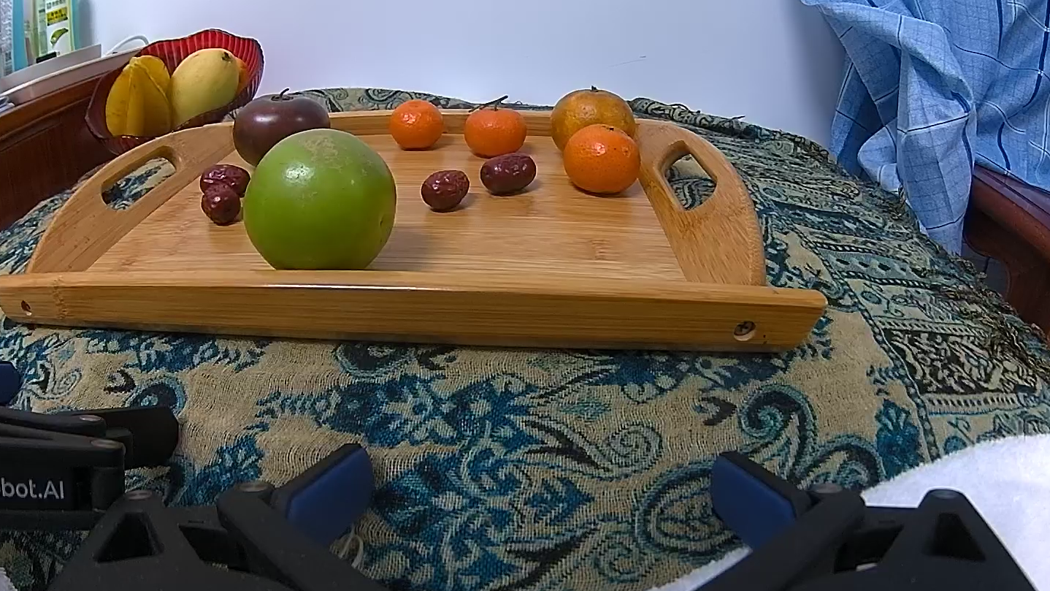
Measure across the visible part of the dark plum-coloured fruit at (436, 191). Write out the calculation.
Actual span ≈ 2.3 cm
Opposite edges: (420, 191), (467, 191)
Apparent span = 467 − 420 = 47 px
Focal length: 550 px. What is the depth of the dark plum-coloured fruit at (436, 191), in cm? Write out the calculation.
Depth = focal length × actual span ÷ apparent span = 550 × 2.3 ÷ 47 = 26.9 cm
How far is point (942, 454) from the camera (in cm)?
15.9
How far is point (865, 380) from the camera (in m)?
0.19
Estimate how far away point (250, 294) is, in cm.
17.3
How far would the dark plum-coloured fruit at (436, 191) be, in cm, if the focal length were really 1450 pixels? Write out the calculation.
Depth = focal length × actual span ÷ apparent span = 1450 × 2.3 ÷ 47 = 71.0 cm
